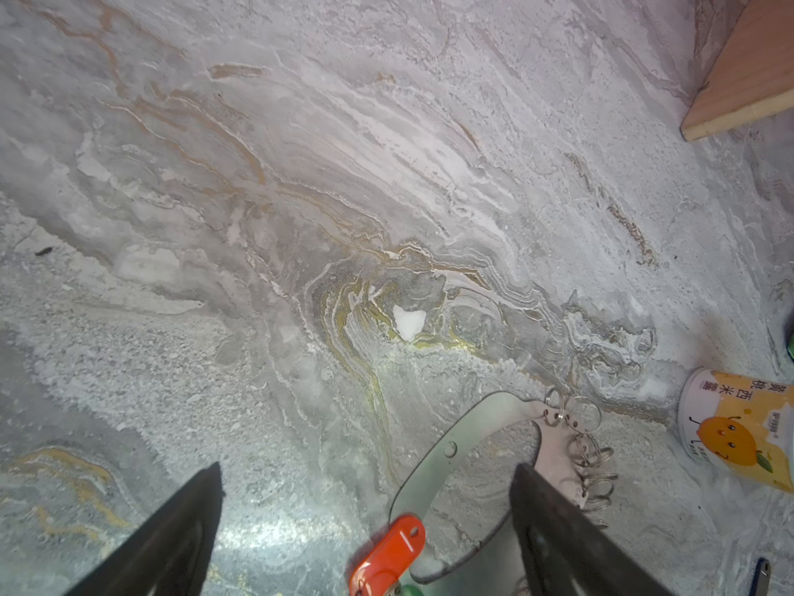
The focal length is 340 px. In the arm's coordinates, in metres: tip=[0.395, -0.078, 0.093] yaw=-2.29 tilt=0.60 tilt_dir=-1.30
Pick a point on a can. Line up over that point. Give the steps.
Can: at (725, 414)
Spot straight below the gripper: (305, 405)
Offset right in the image ~ 0.309 m
Offset up in the image ~ -0.031 m
Image right, in the arm's axes = (cos(yaw), sin(yaw)) = (cos(-2.29), sin(-2.29)) = (-0.659, -0.752)
Image up, in the arm's axes = (-sin(yaw), cos(yaw)) = (0.752, -0.659)
Move = offset right * image right + offset up * image up = 0.309 * (-0.659, -0.752) + (-0.031) * (0.752, -0.659) = (-0.227, -0.212) m
Target = tip + move = (0.395, -0.078) + (-0.227, -0.212) = (0.168, -0.290) m
Distance to move = sqrt((-0.227)**2 + (-0.212)**2) = 0.311 m
Lined up before the move (within 0.02 m)? 0.311 >= 0.02, so no
